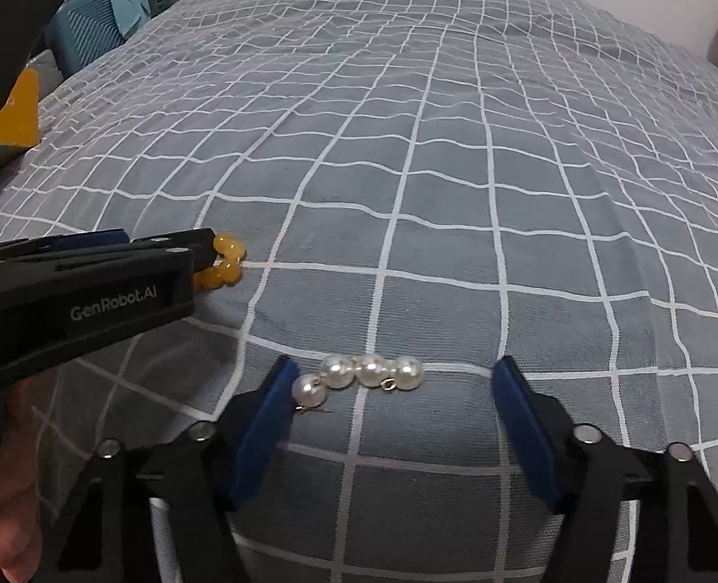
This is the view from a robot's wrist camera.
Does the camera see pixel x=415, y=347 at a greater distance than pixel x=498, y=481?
yes
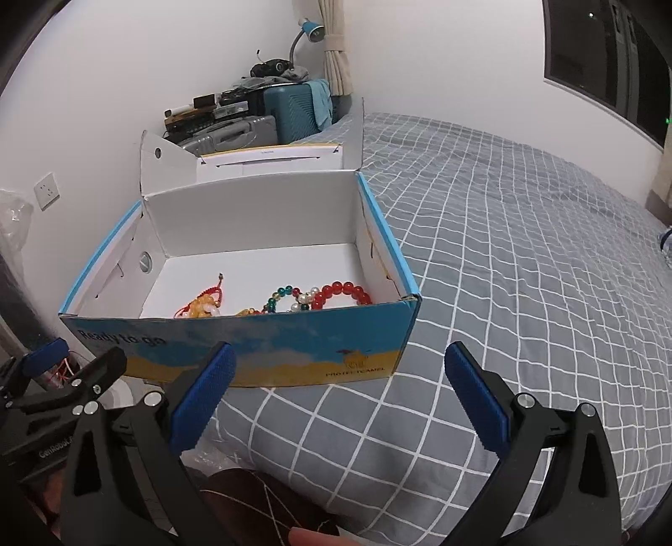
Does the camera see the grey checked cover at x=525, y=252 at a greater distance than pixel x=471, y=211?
no
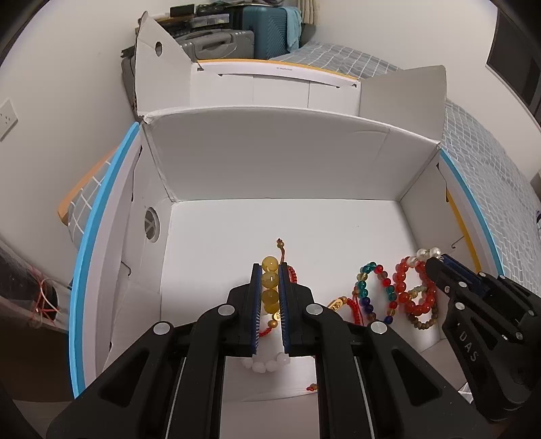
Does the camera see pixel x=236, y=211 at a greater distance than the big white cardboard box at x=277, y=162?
yes
